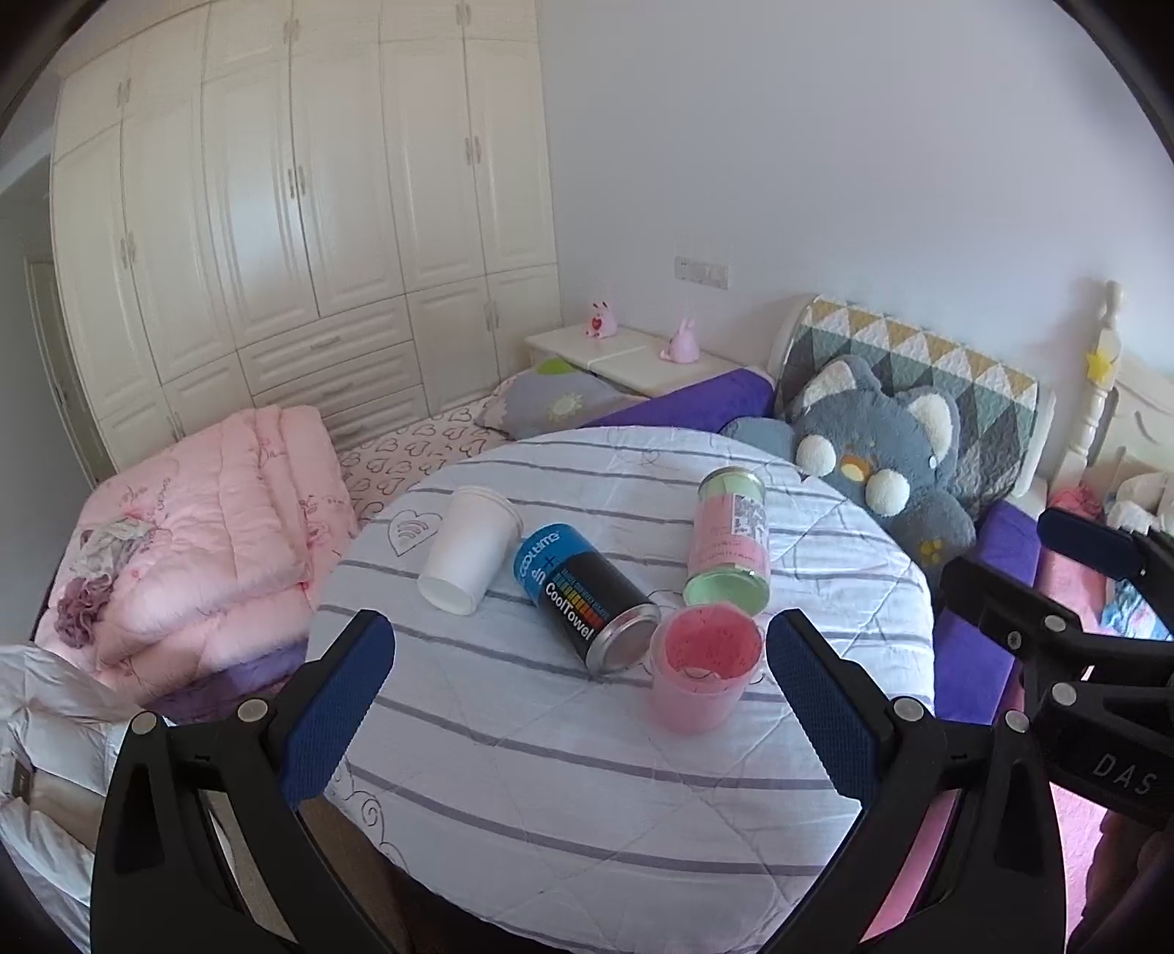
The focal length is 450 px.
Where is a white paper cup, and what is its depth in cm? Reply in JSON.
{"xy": [483, 525], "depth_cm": 37.1}
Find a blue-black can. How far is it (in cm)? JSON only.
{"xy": [609, 621], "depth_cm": 28.1}
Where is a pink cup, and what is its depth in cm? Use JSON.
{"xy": [706, 650], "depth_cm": 28.7}
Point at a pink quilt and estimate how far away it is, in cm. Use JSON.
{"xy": [246, 505], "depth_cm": 81.9}
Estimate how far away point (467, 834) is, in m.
0.21
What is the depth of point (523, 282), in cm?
208.0
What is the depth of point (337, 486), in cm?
101.5
